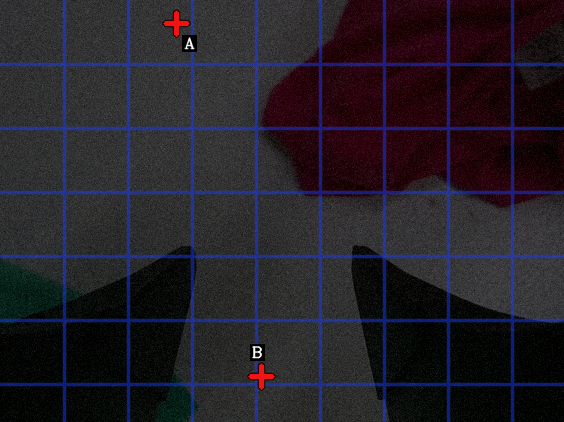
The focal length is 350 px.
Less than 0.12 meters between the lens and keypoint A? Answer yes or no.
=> no
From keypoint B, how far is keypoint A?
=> about 0.287 meters
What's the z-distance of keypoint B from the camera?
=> about 0.235 meters
